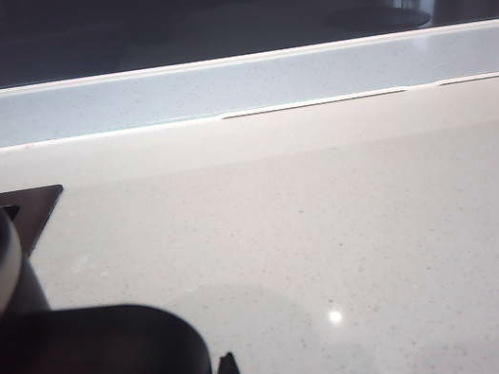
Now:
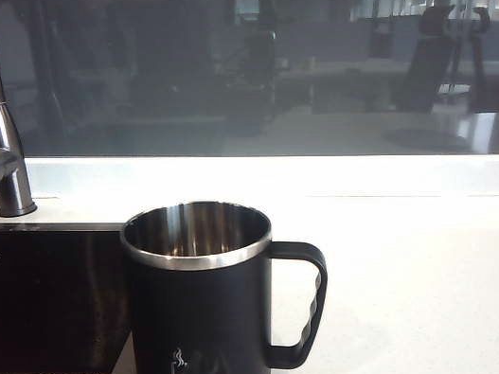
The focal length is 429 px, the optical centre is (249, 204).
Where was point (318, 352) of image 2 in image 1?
out of view
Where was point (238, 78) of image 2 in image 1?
out of view
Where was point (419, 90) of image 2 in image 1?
out of view
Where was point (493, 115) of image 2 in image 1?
out of view
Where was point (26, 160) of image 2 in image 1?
out of view
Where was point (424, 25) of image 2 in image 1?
out of view
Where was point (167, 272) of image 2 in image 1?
out of view
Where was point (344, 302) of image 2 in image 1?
[286, 308]
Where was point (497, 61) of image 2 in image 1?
out of view
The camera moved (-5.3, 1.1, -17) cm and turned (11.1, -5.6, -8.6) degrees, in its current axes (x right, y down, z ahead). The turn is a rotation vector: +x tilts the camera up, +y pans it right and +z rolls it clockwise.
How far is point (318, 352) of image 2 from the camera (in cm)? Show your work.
In image 1: out of view, so can't triangulate
Estimated depth ≈ 30.6 cm
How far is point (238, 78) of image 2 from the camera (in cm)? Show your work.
In image 1: out of view, so can't triangulate
Estimated depth ≈ 58.7 cm
